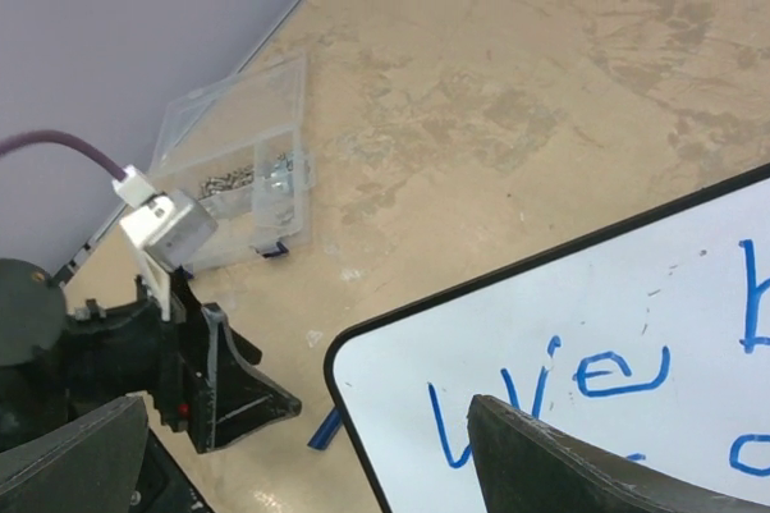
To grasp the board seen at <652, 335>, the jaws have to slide right.
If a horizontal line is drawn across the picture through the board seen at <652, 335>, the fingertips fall below it.
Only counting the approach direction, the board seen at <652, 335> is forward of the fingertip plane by 0.088 metres.
